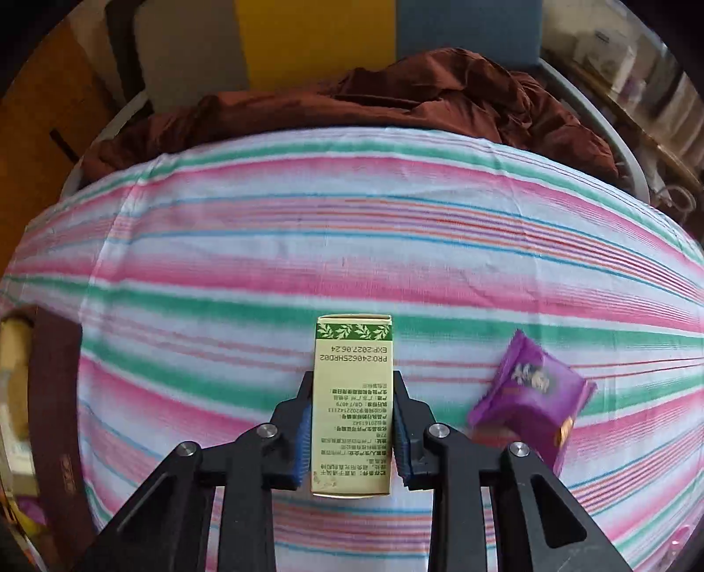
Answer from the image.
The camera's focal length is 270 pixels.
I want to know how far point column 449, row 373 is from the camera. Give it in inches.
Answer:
Approximately 4.9 inches
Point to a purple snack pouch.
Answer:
column 533, row 396
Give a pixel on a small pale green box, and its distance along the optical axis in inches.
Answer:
column 352, row 405, 3.6 inches
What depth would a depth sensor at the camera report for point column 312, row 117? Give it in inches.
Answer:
Approximately 7.6 inches
